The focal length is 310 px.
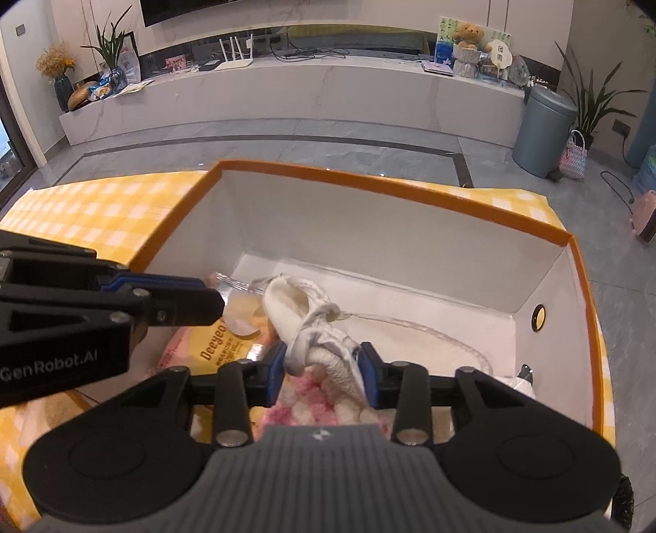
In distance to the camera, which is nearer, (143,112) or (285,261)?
(285,261)

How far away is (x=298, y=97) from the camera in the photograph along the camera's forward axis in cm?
134.6

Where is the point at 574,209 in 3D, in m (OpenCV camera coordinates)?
(1.090, -0.298, 0.998)

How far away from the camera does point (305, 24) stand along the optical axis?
1.208 metres

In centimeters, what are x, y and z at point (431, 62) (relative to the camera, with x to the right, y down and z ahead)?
(54.1, -109.5, 122.2)

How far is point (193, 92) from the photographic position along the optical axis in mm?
1372

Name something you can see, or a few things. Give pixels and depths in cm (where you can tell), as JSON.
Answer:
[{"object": "snack bag", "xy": [222, 348]}, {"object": "box", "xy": [393, 197], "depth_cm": 20.8}]

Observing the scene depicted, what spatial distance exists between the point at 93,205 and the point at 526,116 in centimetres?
158.2

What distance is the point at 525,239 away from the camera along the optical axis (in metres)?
0.194

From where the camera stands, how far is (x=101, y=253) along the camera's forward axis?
326mm

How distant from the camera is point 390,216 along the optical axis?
8.71 inches

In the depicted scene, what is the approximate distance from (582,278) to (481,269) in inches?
3.44

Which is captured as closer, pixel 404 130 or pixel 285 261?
pixel 285 261

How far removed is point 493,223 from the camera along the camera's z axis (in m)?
0.195

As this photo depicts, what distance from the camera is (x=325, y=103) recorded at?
1354 millimetres

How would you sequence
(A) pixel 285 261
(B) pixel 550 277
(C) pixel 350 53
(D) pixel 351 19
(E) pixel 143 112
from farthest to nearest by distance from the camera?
(E) pixel 143 112 > (C) pixel 350 53 > (D) pixel 351 19 > (A) pixel 285 261 > (B) pixel 550 277

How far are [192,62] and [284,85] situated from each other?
0.744 meters

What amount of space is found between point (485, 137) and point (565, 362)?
1.502m
